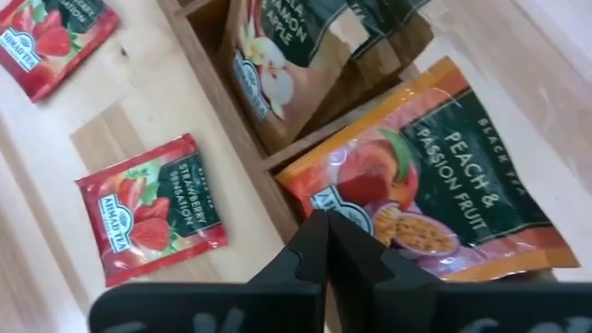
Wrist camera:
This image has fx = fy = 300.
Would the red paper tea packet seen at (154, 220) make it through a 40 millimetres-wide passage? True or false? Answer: False.
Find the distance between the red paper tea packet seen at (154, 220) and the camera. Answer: 163 millimetres.
